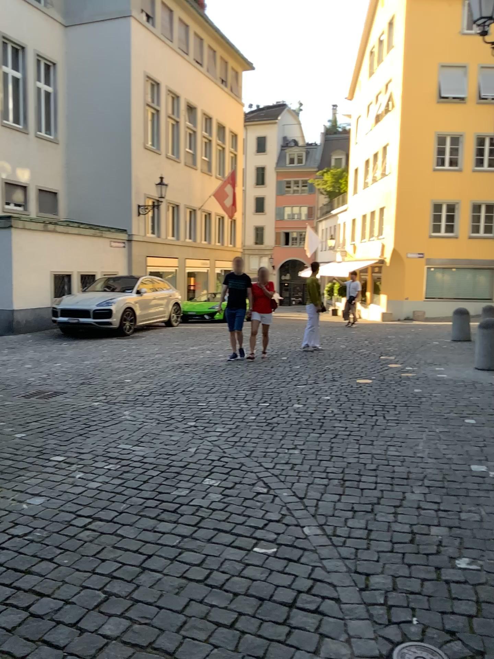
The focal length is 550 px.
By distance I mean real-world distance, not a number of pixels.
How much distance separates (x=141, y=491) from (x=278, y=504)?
2.68ft

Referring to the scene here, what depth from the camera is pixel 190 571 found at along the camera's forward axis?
236cm

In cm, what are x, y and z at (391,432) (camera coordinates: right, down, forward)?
(118, 90, 445)

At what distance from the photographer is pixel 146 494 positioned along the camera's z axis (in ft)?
10.5

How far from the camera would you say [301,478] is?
11.6 ft

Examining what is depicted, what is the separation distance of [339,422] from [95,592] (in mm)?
2979

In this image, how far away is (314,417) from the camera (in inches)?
196

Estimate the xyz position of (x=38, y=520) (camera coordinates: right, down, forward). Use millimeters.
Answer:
(-1075, 1025, 2830)

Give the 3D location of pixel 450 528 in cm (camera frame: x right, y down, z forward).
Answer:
(104, 105, 279)

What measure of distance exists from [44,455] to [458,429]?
3.22 metres

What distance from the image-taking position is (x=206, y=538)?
8.80 feet

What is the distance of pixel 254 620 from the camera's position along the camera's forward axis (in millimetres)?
2055

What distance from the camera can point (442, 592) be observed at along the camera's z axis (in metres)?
2.23

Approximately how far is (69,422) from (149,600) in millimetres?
2915

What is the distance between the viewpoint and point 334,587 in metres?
2.29

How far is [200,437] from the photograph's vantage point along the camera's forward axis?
441 centimetres
